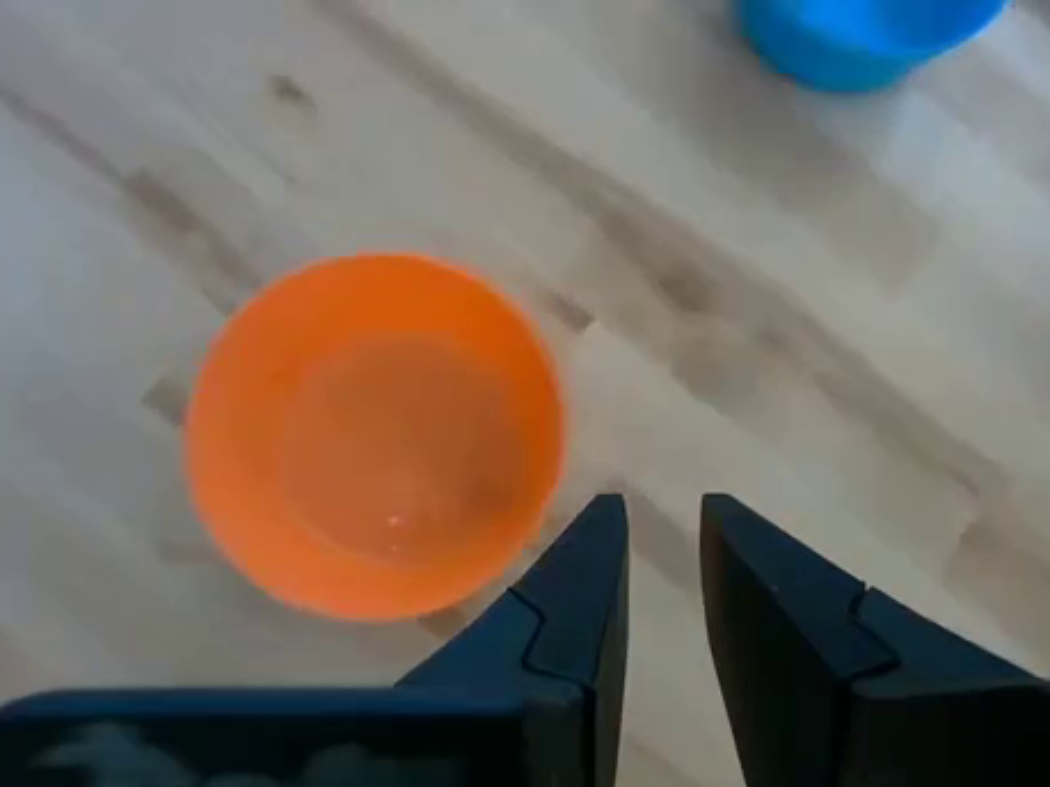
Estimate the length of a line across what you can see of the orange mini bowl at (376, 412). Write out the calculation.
Actual size ≈ 11.8 cm
Edge pixels: (375, 257), (375, 618)
Size in the image = 618 - 257 = 361 px
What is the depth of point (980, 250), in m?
0.32
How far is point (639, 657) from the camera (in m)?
0.28
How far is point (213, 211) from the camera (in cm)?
28.7
